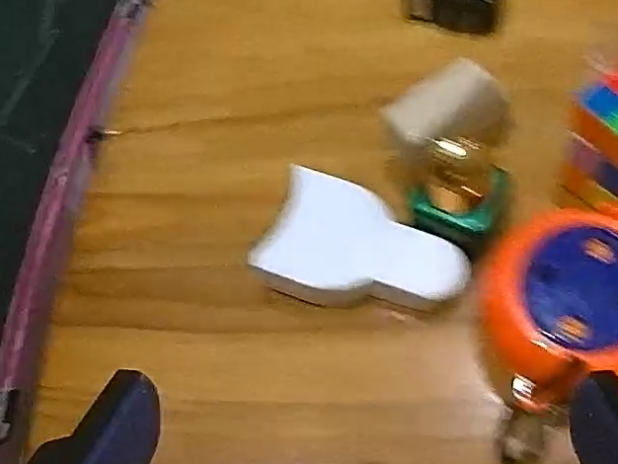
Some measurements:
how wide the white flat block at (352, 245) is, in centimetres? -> 4.8 centimetres or so.
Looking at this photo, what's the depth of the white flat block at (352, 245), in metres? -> 0.258 metres, roughly.
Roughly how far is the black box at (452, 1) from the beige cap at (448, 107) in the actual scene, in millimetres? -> 107 millimetres
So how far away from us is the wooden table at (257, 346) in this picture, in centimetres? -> 26.3 centimetres or so.
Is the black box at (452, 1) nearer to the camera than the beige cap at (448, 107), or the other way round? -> The beige cap, I think.
